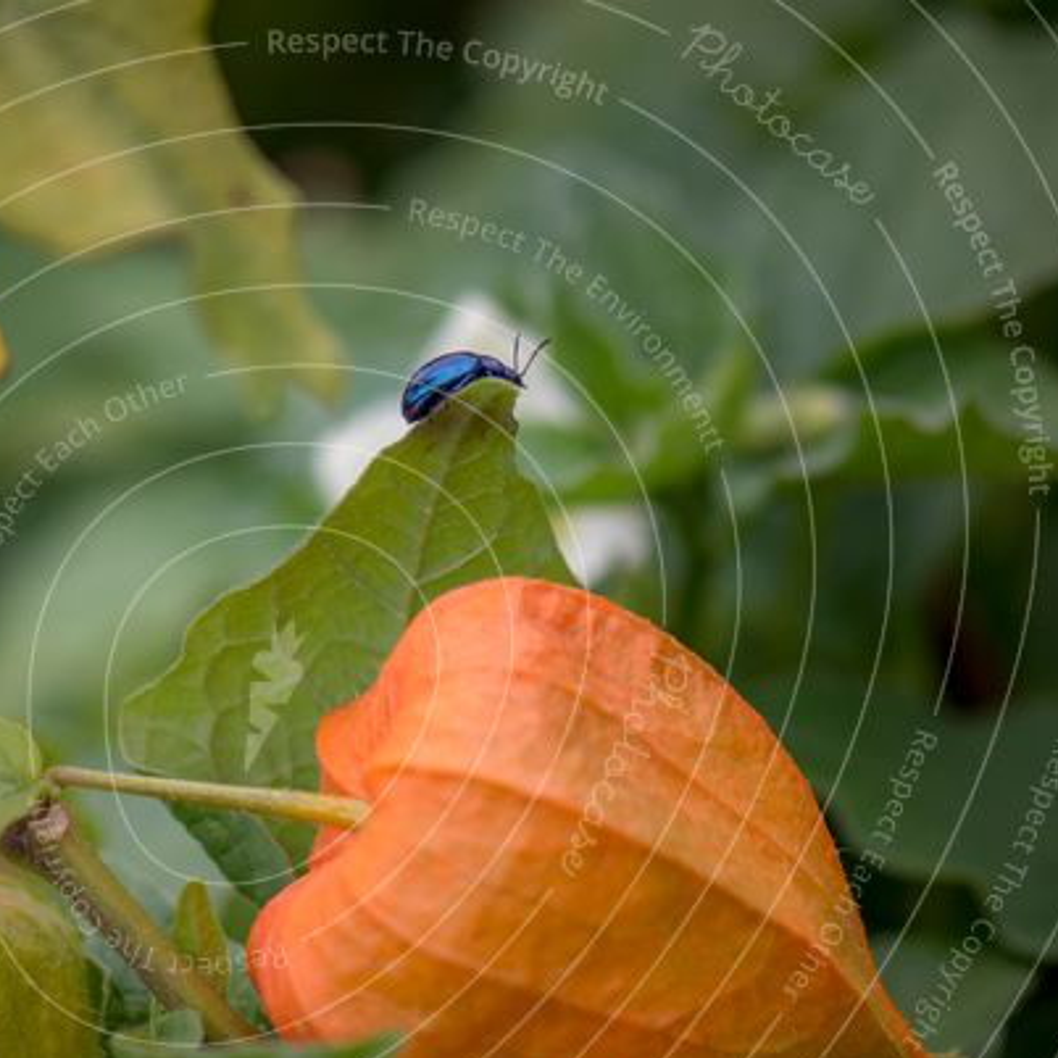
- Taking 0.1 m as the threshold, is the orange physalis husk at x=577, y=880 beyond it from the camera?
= Yes.
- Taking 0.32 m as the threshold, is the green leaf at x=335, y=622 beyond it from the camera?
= No.
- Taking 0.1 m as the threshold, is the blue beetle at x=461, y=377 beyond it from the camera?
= Yes.
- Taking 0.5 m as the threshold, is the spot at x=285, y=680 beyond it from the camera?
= No.
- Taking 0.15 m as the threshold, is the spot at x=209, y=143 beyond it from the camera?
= Yes.
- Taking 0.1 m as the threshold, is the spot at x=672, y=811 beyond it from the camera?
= Yes.
